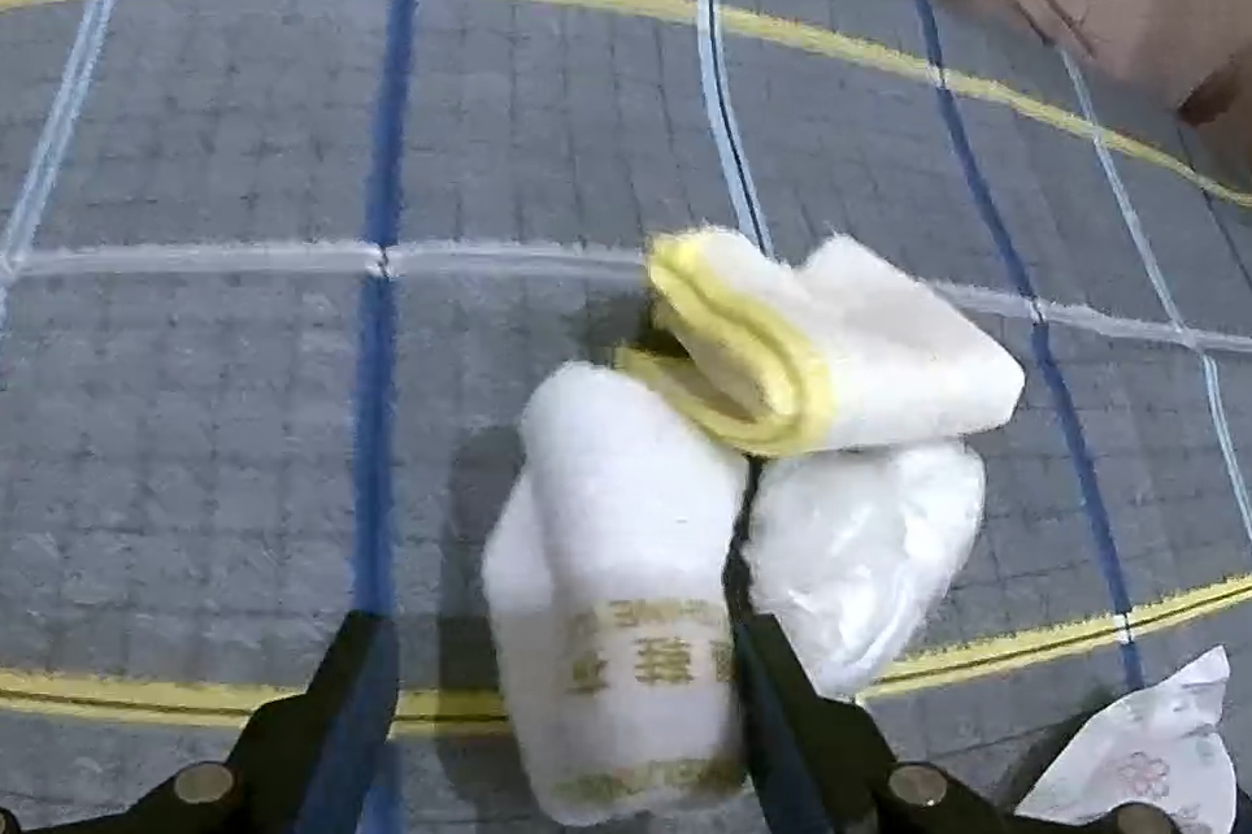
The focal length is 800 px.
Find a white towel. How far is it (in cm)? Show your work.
Position in the image: (605, 552)
Edges: (486, 592), (722, 594)
Apparent size = sqrt((722 - 486)**2 + (594 - 592)**2) = 236 px
Physical size ~ 3.9 cm
Depth = focal length * physical size / apparent size = 800 * 3.9 / 236 = 13.2 cm
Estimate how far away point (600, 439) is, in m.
0.133
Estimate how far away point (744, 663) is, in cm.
11.2
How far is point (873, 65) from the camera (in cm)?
26.6
